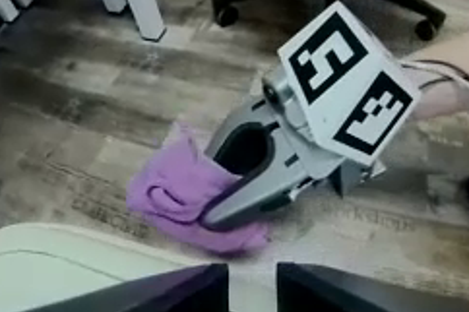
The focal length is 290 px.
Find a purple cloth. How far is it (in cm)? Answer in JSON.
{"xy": [179, 181], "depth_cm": 22.4}
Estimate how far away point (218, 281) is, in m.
0.09
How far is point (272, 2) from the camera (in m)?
0.88
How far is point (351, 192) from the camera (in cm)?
55.4
